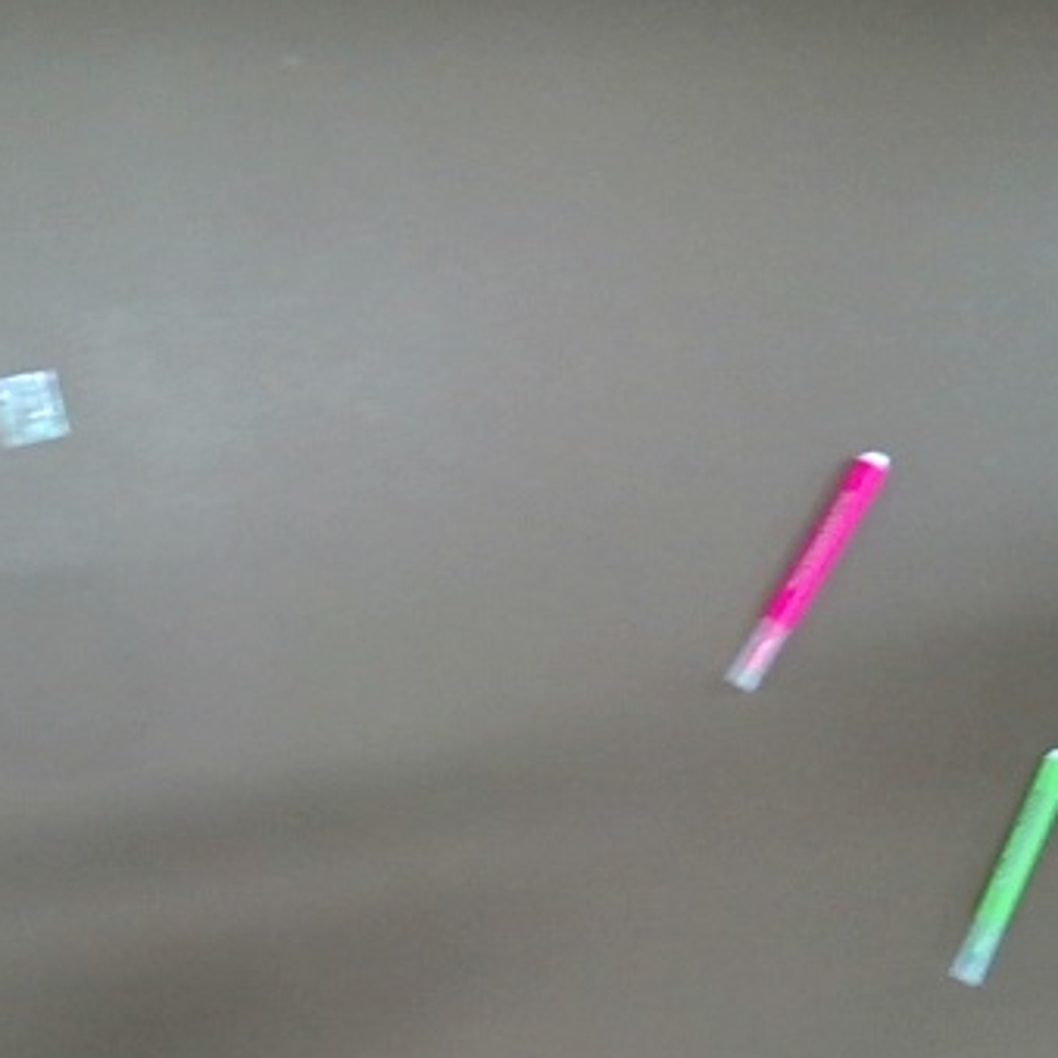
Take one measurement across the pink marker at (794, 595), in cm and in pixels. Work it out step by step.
Real size ≈ 13.0 cm
Edge pixels: (739, 688), (880, 453)
Size in the image = √((880 − 739)² + (688 − 453)²) = 274 px
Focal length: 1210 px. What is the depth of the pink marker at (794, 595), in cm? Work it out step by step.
Distance = focal length × real size ÷ size in the image = 1210 × 13.0 ÷ 274 = 57.4 cm
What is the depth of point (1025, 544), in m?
0.60
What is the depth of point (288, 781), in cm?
55.7
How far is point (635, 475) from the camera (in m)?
0.56
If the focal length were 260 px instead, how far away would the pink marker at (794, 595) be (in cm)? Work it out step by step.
Distance = focal length × real size ÷ size in the image = 260 × 13.0 ÷ 274 = 12.3 cm
